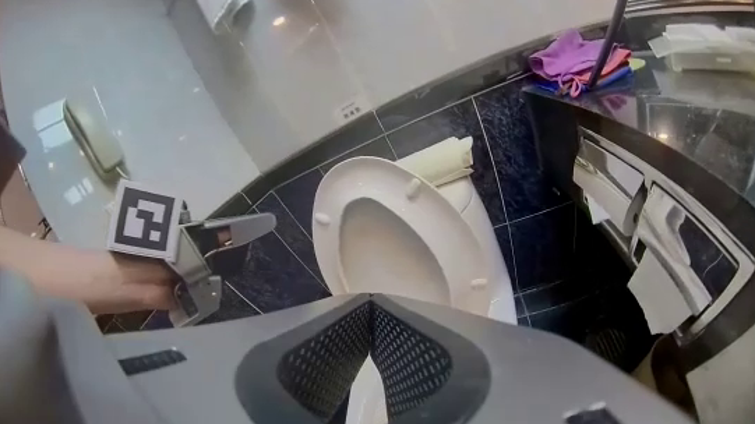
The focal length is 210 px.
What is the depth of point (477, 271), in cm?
37.8
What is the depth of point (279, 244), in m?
0.675
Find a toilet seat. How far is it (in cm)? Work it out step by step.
Position in the image: (385, 232)
Endpoints: (313, 219), (479, 243)
Size in the image = sqrt((479 - 313)^2 + (243 - 219)^2) = 168 px
Physical size: about 32.9 cm
Distance from the camera = focal length * physical size / size in the image = 210 * 32.9 / 168 = 41.1 cm
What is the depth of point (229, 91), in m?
0.552
